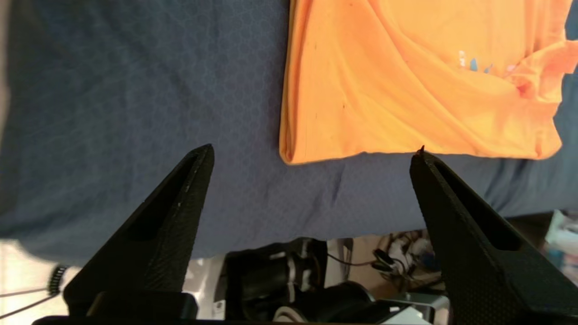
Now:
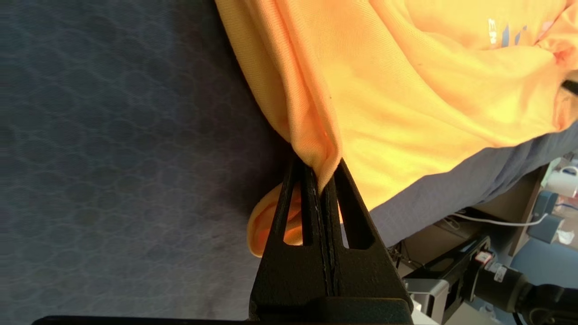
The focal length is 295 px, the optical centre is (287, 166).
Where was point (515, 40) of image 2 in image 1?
[484, 70]
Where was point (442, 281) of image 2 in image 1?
[443, 298]
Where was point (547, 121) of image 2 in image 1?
[524, 147]
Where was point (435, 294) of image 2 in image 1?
[437, 307]
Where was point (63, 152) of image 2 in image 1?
[233, 44]
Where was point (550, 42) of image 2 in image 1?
[512, 77]
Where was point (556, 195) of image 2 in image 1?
[563, 253]
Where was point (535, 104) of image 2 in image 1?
[511, 128]
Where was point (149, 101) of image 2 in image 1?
[270, 32]
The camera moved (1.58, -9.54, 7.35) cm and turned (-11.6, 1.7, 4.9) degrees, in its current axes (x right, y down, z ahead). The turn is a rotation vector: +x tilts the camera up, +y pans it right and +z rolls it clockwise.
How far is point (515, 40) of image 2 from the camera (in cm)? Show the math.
Match in image 1: (484, 70)
Lens distortion: small
With the camera's turn undone = (484, 70) rotated by (11.6, -1.7, -4.9) degrees = (478, -17)
Parallax in y = -17 − 40 = -57 px
Pixels from centre = -17 − 166 = -183 px
Depth = (focal length × move down − pixels from centre × move ahead) / parallax = (295 × (-9.54) − (-183) × 7.35) / (-57) = (-2814.3 − (-1345.05)) / (-57) = -1469.25 / (-57) = 25.8 cm
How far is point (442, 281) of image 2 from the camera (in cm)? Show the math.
Match in image 1: (443, 298)
Lens distortion: small
With the camera's turn undone = (443, 298) rotated by (11.6, -1.7, -4.9) degrees = (430, 218)
Parallax in y = 218 − 281 = -63 px
Pixels from centre = 218 − 166 = 52 px
Depth = (focal length × move down − pixels from centre × move ahead) / parallax = (295 × (-9.54) − 52 × 7.35) / (-63) = (-2814.3 − 382.2) / (-63) = -3196.5 / (-63) = 50.7 cm
